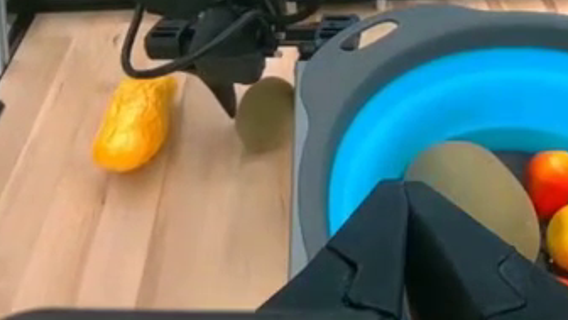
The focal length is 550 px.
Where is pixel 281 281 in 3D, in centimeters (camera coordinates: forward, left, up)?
(43.5, 0.0, -9.2)

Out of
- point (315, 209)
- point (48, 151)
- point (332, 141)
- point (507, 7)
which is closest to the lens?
point (315, 209)

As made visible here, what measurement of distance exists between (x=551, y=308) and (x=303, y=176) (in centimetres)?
15.2

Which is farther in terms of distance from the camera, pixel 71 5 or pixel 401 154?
pixel 71 5

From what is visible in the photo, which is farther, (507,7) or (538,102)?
(507,7)

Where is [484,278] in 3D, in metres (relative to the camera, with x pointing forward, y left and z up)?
(0.065, -0.024, -0.014)

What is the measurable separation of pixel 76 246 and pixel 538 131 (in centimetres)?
36.9

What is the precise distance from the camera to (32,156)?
538mm

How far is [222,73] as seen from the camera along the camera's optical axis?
43.4cm

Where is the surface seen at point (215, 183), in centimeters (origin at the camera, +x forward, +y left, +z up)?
(49.7, 5.8, -2.0)

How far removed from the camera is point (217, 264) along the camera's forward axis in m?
0.45

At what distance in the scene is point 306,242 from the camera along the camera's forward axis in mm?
190

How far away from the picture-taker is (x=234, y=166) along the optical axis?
1.665 feet

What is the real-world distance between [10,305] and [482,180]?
1.217 feet

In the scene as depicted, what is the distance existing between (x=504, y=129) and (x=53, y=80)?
0.49m

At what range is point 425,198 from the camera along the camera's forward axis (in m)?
0.09

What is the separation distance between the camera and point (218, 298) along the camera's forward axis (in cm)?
43.2

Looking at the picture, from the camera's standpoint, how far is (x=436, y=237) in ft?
0.26

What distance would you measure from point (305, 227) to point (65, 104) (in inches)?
17.77

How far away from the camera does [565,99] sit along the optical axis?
257 mm

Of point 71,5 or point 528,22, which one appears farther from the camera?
point 71,5

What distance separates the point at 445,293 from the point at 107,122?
1.511 ft

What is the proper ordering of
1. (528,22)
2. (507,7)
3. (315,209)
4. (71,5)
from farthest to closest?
1. (71,5)
2. (507,7)
3. (528,22)
4. (315,209)
